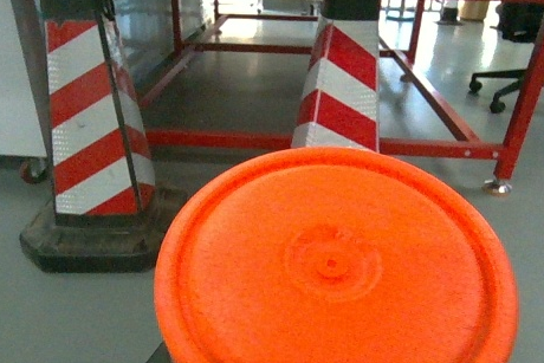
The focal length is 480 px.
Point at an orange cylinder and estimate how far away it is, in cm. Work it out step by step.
Location: (335, 310)
Endpoints: (159, 323), (517, 323)
Apparent span = 517 − 159 = 358 px
Real span ≈ 4.7 cm
Distance from the camera = focal length × real span ÷ apparent span = 480 × 4.7 ÷ 358 = 6.3 cm
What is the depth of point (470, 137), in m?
1.444
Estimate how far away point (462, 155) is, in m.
1.380
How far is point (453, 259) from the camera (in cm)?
6.6
